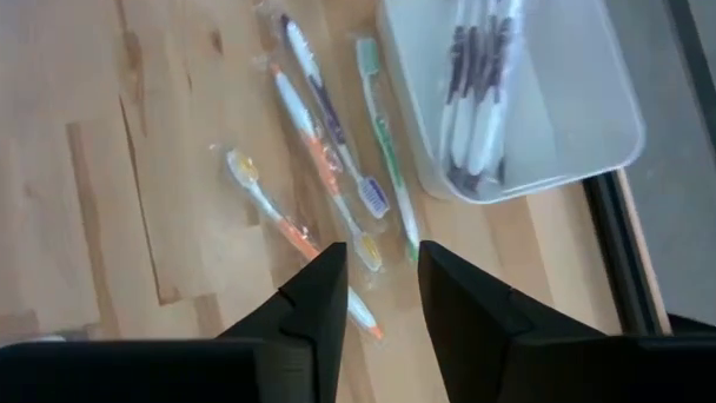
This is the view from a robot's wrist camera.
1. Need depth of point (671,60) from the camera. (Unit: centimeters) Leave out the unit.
128.3
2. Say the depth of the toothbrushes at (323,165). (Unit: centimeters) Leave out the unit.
30.4
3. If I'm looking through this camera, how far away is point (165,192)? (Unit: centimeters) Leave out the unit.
29.6
